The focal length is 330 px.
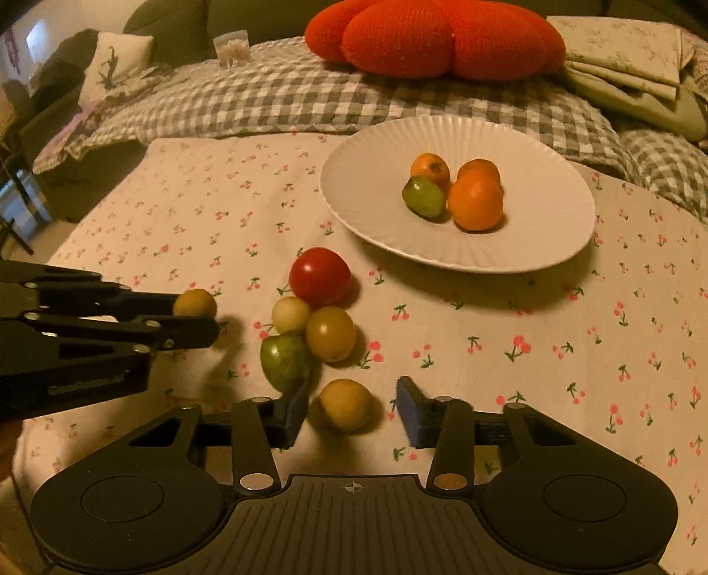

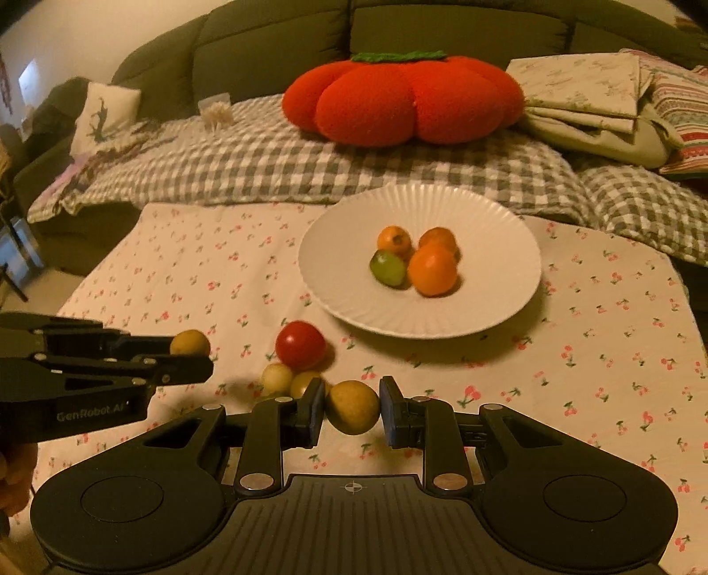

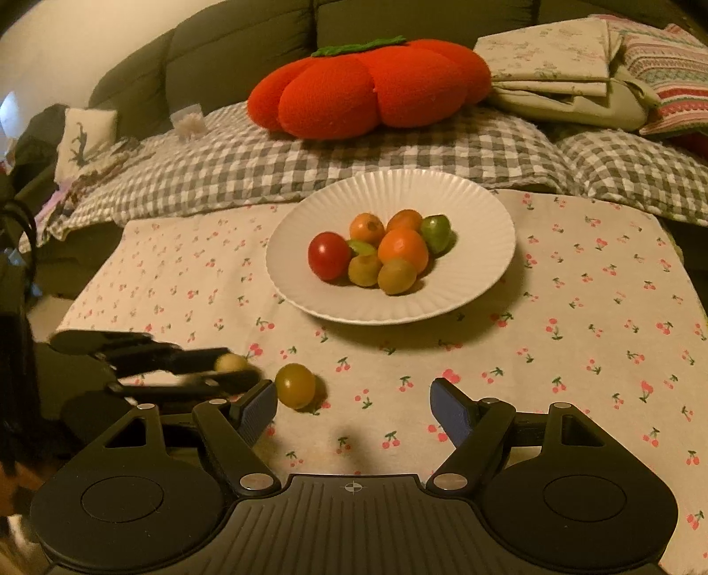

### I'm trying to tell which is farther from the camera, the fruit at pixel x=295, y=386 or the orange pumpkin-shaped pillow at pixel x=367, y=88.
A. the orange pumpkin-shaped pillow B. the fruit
A.

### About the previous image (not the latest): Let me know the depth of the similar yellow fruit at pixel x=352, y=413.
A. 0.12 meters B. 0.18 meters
A.

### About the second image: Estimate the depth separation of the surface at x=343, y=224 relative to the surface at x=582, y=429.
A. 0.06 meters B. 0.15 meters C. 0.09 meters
B.

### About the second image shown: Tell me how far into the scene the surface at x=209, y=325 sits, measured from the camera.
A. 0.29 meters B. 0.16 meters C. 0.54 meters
A.

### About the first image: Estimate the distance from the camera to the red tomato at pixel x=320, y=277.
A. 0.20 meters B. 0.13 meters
A.

